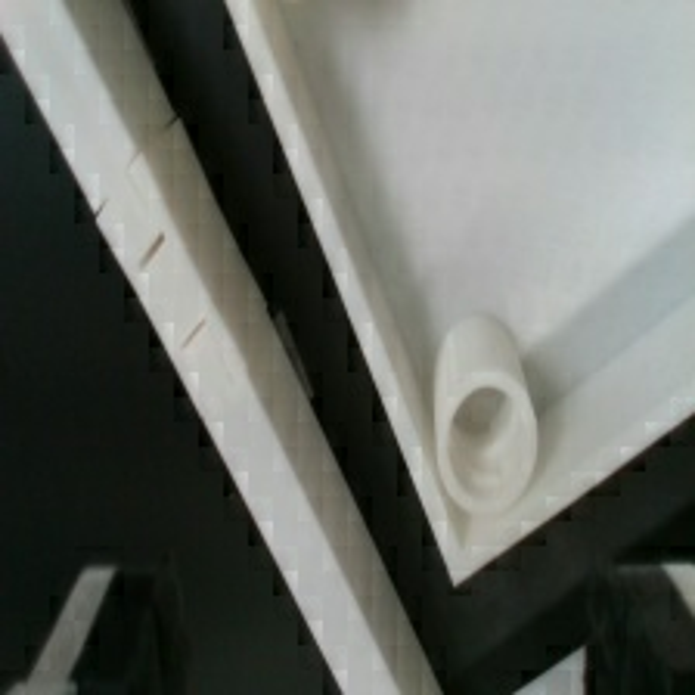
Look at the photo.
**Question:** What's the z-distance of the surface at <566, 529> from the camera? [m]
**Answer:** Roughly 0.201 m

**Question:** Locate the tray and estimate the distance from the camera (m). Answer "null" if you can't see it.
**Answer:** <466, 156>, 0.167 m

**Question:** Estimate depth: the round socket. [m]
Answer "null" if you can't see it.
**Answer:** Roughly 0.190 m

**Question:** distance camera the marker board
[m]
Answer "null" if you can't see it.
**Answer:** null

